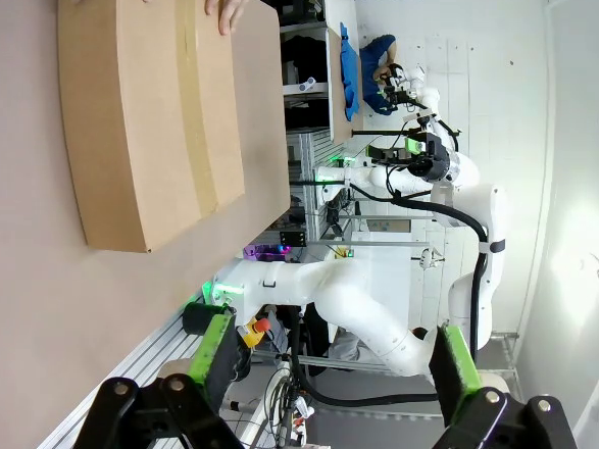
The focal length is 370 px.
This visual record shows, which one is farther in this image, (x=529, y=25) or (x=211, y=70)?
(x=529, y=25)

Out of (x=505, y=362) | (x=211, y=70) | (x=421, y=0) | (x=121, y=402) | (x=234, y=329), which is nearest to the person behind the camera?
(x=121, y=402)

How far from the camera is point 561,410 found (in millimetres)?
76

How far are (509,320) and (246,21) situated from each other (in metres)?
3.907

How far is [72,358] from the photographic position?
0.367 metres

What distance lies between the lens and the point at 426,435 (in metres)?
2.578

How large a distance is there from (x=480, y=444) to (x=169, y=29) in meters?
0.461

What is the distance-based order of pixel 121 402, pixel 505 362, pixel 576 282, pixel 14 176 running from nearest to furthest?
pixel 121 402 → pixel 14 176 → pixel 576 282 → pixel 505 362

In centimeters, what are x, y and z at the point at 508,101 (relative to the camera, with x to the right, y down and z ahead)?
(192.9, -115.8, 293.5)

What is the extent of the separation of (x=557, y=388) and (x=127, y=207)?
11.830ft

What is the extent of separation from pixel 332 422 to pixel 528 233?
260.7 centimetres

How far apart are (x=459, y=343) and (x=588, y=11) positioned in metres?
3.427

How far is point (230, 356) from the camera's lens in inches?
5.28

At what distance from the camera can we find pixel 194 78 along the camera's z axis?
0.437m

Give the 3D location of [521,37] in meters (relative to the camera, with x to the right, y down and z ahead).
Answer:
(2.060, -1.775, 2.718)

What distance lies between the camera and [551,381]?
264.2 cm

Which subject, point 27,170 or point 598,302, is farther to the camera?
point 598,302

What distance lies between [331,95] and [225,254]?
4.034 feet

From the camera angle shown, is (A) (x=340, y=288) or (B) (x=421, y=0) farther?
(B) (x=421, y=0)

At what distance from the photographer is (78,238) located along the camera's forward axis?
1.266 ft

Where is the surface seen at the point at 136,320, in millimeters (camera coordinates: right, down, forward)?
(-236, 137, 487)

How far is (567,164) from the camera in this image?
2.646 m

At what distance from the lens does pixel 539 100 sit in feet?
9.270
